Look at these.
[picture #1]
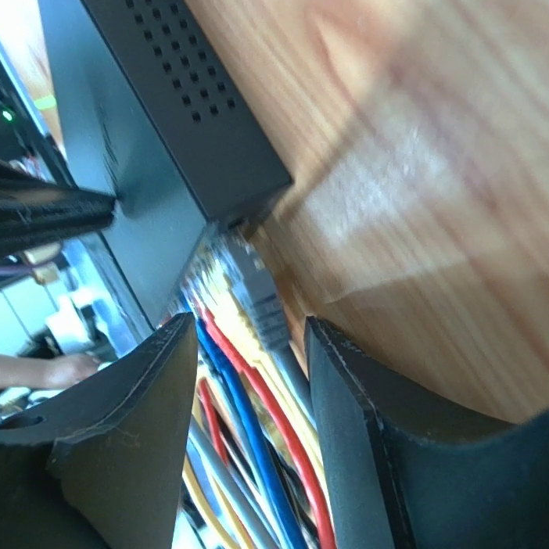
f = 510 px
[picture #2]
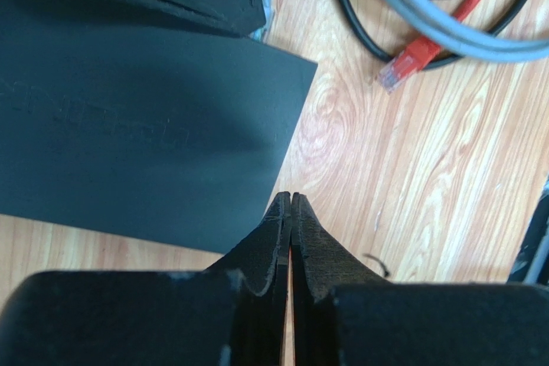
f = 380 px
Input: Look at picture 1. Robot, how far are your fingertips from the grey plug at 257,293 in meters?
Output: 0.01 meters
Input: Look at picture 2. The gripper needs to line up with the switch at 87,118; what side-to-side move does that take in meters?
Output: 0.08 meters to the left
